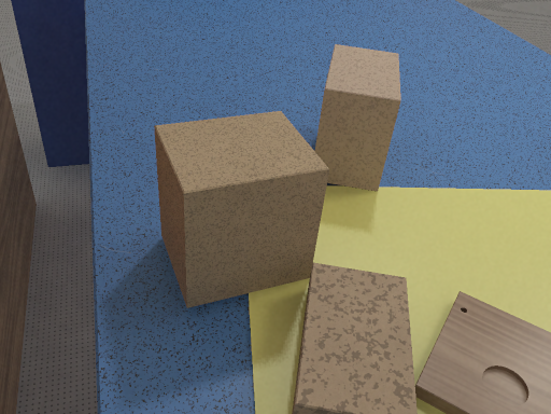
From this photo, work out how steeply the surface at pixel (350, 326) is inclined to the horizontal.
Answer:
0 degrees
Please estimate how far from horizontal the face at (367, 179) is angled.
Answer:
90 degrees
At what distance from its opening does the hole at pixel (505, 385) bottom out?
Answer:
0.3 cm
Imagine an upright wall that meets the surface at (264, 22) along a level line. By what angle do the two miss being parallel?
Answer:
90 degrees
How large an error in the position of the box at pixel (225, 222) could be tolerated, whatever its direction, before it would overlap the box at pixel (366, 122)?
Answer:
6.5 cm
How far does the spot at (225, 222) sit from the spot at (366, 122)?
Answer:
18.1 cm
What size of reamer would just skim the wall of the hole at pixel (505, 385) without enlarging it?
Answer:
2.7 cm
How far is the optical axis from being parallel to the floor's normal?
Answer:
52 degrees
